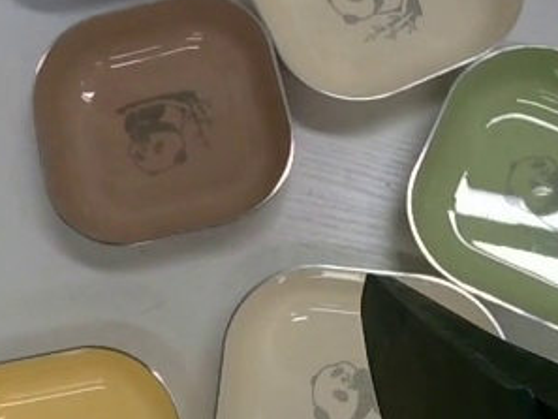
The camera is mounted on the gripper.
> The spot at [164, 136] or the spot at [527, 408], farther from camera? Tell me briefly.
Farther: the spot at [164, 136]
> Would you say the spot at [448, 111] sits under 8 inches away from the camera?
no
> What's the camera's distance to the spot at [247, 376]? Tell me briefly.
Estimated at 16.1 inches.
> is the spot at [183, 275] further away than 11 inches from cam
yes
